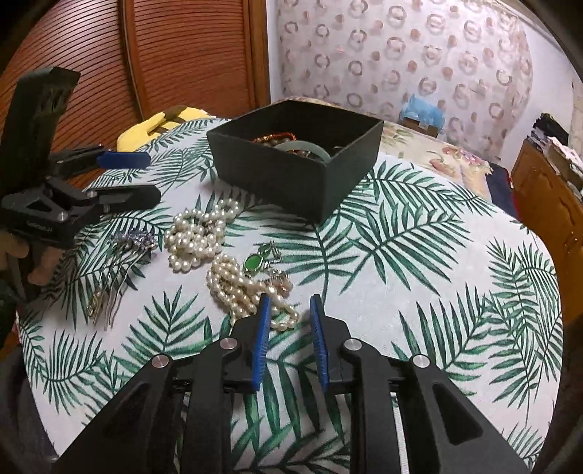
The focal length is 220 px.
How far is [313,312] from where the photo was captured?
0.345ft

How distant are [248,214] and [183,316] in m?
0.10

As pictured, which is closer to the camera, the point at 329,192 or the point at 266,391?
the point at 266,391

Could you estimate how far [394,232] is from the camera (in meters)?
0.17

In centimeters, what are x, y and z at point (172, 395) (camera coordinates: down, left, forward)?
(5.3, 4.2, 5.9)

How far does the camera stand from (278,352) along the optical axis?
11.7 cm

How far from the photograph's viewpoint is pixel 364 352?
72 mm

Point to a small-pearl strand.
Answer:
(237,288)

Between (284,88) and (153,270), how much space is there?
2.39 meters

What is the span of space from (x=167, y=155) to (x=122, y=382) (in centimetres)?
30.8

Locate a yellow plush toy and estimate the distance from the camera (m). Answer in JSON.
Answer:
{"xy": [160, 124], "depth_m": 0.560}

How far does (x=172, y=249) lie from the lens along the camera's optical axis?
156mm

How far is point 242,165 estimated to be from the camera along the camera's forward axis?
0.603ft

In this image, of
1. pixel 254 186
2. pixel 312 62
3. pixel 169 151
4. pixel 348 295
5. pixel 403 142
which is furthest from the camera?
pixel 312 62

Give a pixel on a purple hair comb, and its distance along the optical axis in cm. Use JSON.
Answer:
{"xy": [124, 262], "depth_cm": 16.0}

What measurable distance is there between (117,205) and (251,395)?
13.5 cm

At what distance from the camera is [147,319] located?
12.8 centimetres

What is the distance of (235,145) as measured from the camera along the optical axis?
17.0 cm

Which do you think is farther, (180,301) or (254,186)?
(254,186)

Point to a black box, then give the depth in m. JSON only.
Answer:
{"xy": [298, 171], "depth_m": 0.149}

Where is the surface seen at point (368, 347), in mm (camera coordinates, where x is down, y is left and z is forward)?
(38, -30, 75)

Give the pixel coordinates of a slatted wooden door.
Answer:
(182, 54)

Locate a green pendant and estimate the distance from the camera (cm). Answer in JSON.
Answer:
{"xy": [253, 262], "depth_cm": 15.5}
